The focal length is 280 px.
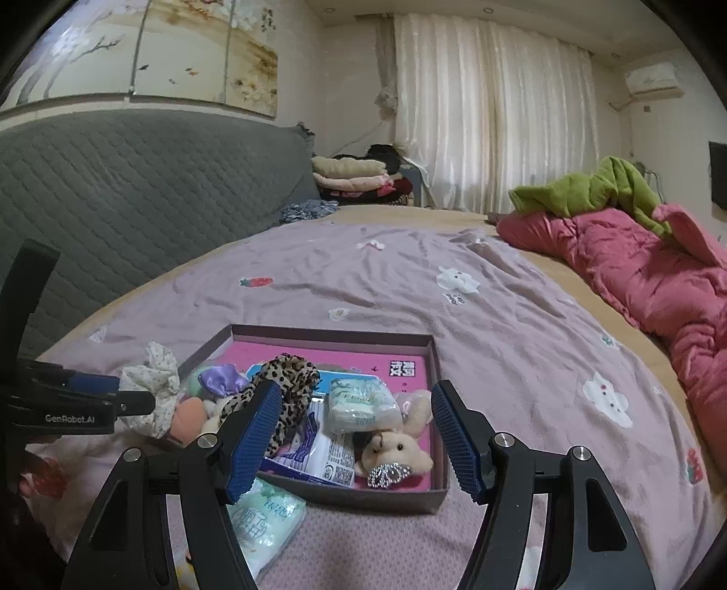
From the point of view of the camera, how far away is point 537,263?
721mm

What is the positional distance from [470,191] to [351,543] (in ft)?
9.392

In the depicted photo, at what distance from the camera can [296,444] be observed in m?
0.214

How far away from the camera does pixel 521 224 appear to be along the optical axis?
0.849m

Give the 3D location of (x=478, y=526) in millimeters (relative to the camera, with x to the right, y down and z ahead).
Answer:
(90, 161, 149)

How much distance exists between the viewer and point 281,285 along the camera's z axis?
56.5cm

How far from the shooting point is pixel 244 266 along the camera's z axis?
2.221ft

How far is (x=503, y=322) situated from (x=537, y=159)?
2709mm

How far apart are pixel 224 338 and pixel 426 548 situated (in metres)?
0.369

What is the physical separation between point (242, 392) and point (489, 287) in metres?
0.494

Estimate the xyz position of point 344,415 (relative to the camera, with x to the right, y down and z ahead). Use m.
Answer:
(-0.010, 0.075, 0.194)

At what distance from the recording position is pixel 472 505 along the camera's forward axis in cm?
16.8

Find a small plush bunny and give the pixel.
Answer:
(400, 446)

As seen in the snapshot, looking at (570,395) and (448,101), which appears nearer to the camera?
(570,395)

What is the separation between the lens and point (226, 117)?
0.961m

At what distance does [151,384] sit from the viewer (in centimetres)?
19.6

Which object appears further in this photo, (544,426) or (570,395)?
(570,395)

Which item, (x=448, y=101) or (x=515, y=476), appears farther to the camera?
(x=448, y=101)

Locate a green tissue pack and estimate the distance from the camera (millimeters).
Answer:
(263,526), 131 millimeters
